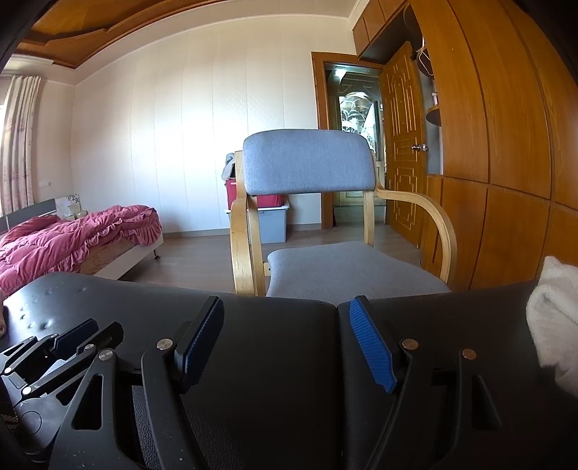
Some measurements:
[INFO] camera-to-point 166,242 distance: 228.8 centimeters
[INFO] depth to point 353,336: 22.7 centimeters
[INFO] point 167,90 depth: 191.1 centimeters
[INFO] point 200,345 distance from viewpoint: 8.4 centimeters
